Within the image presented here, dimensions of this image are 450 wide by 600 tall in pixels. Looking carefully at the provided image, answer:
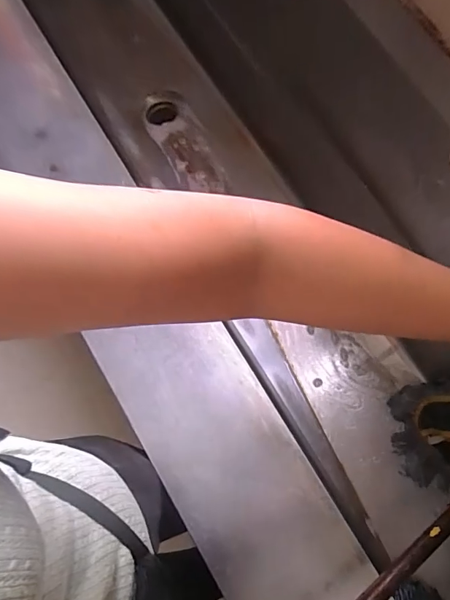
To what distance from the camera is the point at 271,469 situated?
0.57m

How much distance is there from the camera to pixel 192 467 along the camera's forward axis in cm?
60.7

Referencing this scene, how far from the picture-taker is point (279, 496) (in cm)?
55.6

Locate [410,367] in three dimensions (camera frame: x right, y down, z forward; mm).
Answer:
(395, 147, 815)

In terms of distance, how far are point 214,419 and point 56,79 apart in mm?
931

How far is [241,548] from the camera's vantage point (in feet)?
1.77

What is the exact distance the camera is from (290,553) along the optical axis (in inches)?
20.75

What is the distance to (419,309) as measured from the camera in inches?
12.26

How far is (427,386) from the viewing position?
736 millimetres

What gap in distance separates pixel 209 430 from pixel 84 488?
224mm

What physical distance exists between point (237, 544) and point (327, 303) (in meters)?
0.42

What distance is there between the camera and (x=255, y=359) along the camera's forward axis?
0.85 m

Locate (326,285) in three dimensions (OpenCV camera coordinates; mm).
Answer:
(75, -5, 301)

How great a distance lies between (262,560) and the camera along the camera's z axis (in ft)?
1.74

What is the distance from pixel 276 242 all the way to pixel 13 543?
8.75 inches

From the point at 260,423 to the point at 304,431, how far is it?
0.622ft

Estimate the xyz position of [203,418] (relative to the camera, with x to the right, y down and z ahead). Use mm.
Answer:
(-27, 190, 639)
